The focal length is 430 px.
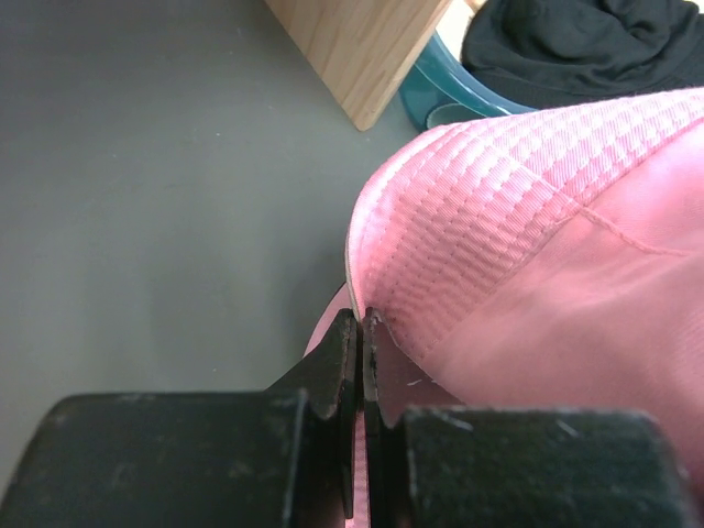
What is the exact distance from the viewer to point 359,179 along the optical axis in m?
0.32

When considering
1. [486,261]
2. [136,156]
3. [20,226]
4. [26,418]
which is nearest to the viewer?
[486,261]

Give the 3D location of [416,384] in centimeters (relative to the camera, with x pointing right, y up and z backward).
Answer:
(1.2, -2.4, -8.4)

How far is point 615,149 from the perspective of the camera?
0.531 feet

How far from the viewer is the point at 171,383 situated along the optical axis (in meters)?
0.23

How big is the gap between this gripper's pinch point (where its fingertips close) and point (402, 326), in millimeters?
28

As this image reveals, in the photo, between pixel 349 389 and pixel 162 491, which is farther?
pixel 349 389

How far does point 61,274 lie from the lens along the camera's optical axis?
0.23 metres

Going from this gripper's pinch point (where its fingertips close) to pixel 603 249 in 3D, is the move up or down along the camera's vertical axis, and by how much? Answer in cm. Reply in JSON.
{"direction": "up", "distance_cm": 2.5}

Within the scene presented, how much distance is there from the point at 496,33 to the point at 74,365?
40.1cm

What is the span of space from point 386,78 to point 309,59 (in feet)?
0.28

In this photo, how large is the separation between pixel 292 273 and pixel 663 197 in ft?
0.65

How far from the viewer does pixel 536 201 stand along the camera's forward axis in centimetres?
16.3

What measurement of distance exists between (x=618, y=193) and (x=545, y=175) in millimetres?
30

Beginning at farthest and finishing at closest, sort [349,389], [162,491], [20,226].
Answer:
[20,226], [349,389], [162,491]

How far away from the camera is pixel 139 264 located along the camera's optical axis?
0.25 meters

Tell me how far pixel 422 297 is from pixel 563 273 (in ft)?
0.18

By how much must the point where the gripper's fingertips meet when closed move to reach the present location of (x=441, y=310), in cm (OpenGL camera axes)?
(3.3, 0.0, -2.6)

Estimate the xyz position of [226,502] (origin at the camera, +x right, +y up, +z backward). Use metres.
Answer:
(-0.009, -0.017, -0.030)

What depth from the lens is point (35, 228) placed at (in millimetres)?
233

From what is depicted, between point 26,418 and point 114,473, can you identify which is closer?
point 114,473

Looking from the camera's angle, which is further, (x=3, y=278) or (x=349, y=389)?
(x=3, y=278)

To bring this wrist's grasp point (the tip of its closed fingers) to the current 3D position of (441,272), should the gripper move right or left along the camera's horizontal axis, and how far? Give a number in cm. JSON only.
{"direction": "right", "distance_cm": 3.3}

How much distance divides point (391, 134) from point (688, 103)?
211 mm

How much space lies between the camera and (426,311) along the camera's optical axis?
6.86 inches

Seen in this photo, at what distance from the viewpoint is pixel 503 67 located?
0.36 metres

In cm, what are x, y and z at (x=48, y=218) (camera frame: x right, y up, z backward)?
(-17.3, 2.6, -23.7)
